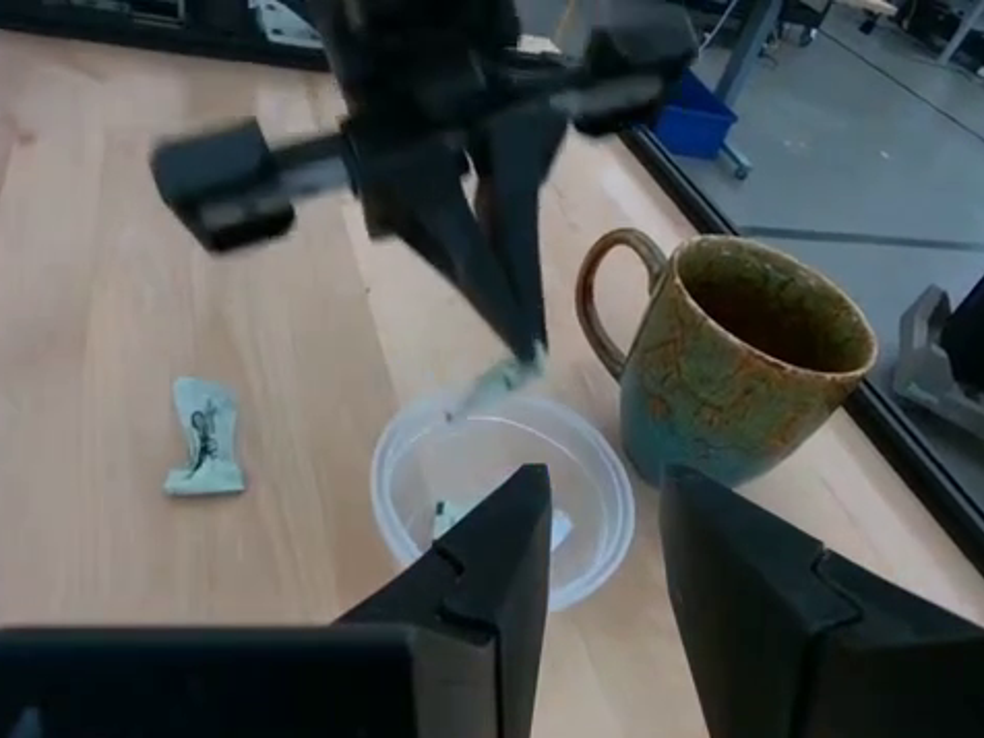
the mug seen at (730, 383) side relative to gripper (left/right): Right.
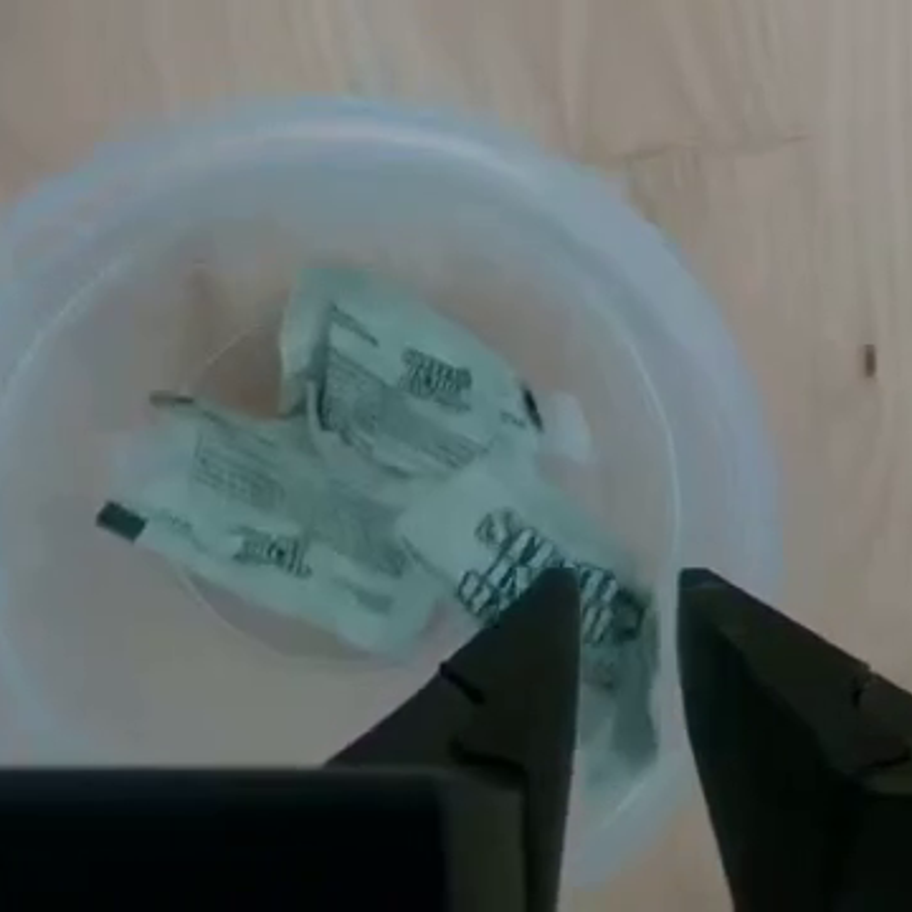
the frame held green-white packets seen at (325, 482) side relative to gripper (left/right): Left.
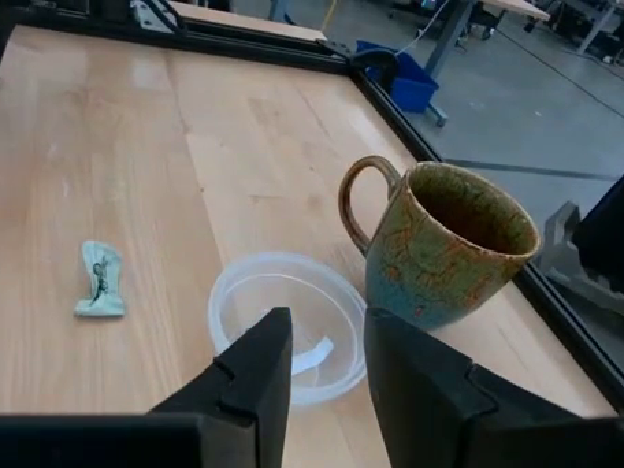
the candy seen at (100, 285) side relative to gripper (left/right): Left.
